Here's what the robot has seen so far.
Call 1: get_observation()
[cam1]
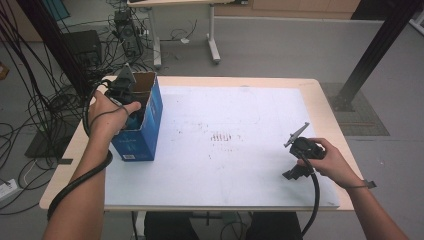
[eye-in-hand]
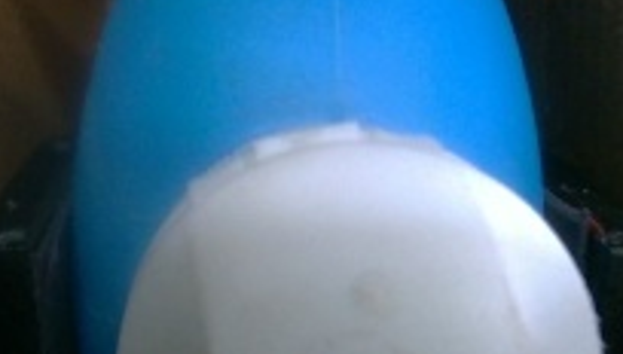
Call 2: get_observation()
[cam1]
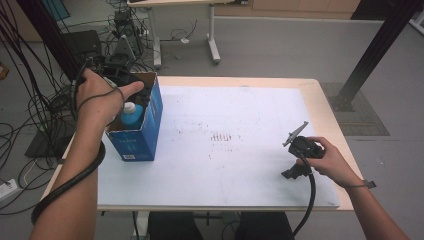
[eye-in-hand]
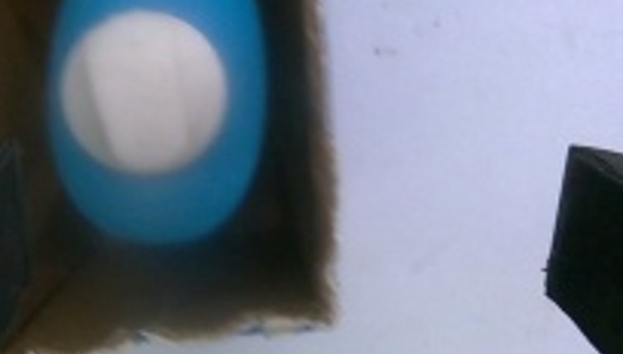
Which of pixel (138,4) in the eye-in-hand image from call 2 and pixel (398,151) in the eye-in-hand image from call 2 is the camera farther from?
Pixel (398,151) in the eye-in-hand image from call 2.
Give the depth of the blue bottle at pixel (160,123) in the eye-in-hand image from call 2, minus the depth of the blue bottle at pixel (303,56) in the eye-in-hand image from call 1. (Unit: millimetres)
59 mm.
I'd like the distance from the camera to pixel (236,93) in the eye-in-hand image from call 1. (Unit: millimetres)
Around 64 mm.
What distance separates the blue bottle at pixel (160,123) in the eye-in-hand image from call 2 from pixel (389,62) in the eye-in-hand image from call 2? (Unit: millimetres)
Around 222 mm.
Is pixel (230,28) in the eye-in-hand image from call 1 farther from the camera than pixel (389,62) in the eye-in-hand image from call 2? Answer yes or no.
No.
